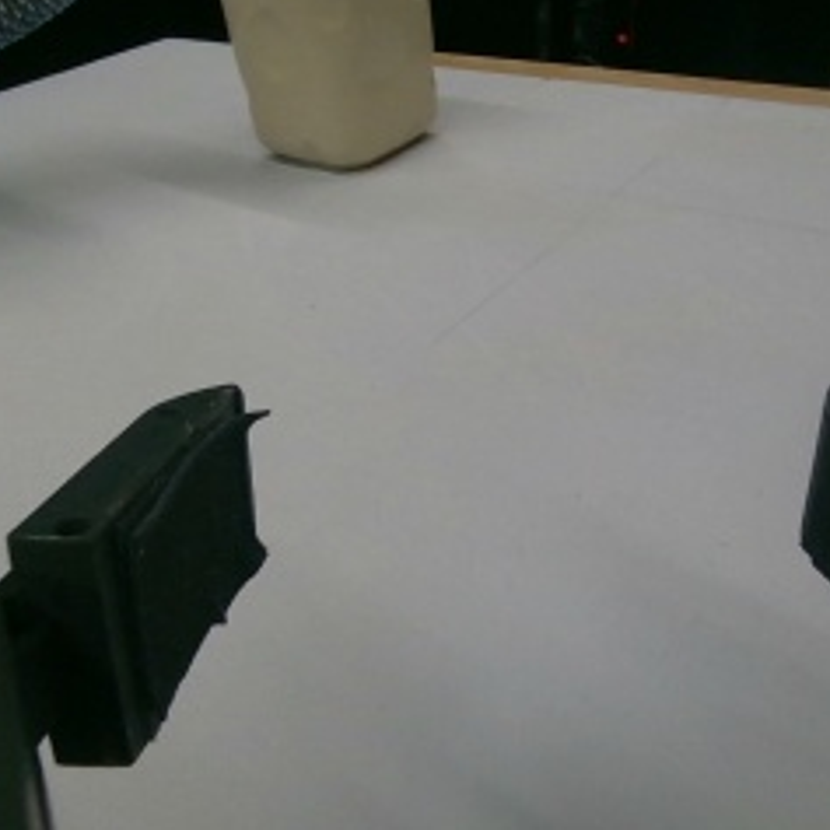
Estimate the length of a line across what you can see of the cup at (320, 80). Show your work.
True size ≈ 9.5 cm
Edge pixels: (243, 80), (432, 80)
Size in the image = 432 − 243 = 189 px
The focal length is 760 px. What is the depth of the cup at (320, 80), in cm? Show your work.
Distance = focal length × true size / size in the image = 760 × 9.5 / 189 = 38.2 cm
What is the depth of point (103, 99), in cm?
53.3
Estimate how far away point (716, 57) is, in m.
1.643
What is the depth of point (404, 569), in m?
0.182
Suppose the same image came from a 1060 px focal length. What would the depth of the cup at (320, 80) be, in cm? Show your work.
Distance = focal length × true size / size in the image = 1060 × 9.5 / 189 = 53.3 cm
